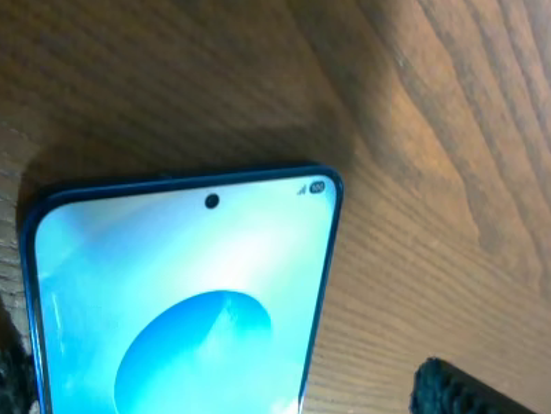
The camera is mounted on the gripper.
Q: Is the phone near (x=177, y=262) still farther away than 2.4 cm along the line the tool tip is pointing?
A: no
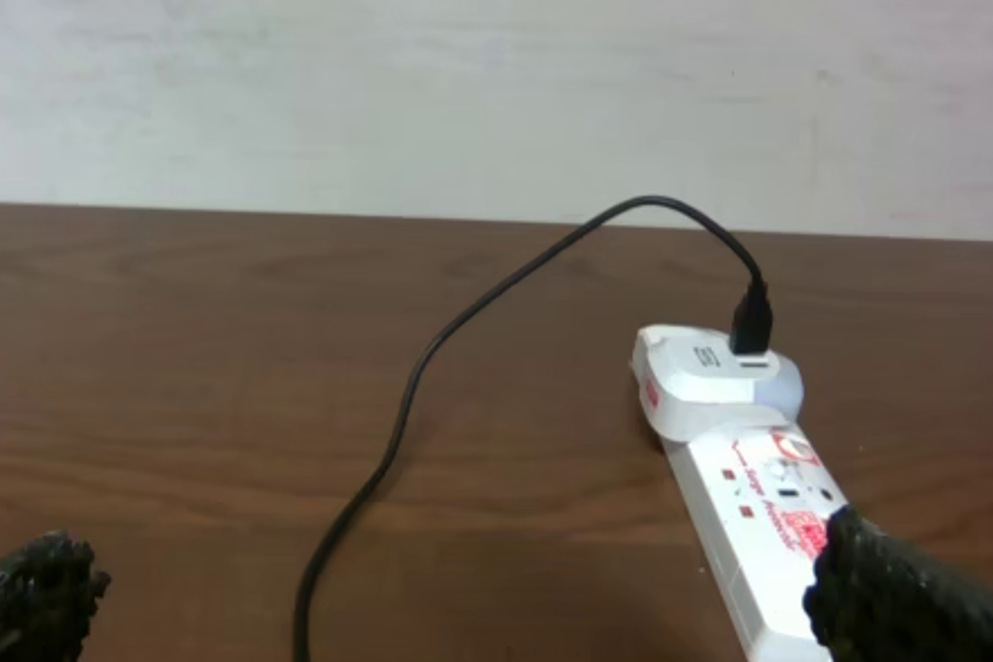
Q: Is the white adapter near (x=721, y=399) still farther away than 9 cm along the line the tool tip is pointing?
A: yes
